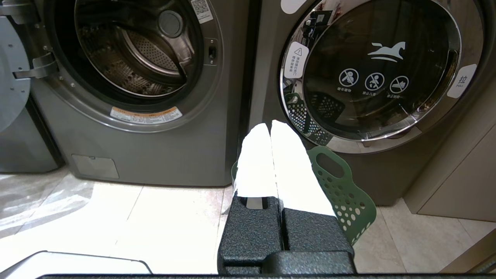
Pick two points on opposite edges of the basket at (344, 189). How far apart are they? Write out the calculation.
Real size ≈ 26.7 cm
Edges: (322, 146), (365, 230)
Size in the image = sqrt((365 - 322)^2 + (230 - 146)^2) = 94 px
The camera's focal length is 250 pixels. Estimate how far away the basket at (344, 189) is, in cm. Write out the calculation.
Depth = focal length * real size / size in the image = 250 * 26.7 / 94 = 71.0 cm
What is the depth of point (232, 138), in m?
0.931
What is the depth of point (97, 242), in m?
0.856
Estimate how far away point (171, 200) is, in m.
1.015
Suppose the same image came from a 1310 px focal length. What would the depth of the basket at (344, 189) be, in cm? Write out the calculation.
Depth = focal length * real size / size in the image = 1310 * 26.7 / 94 = 372.1 cm
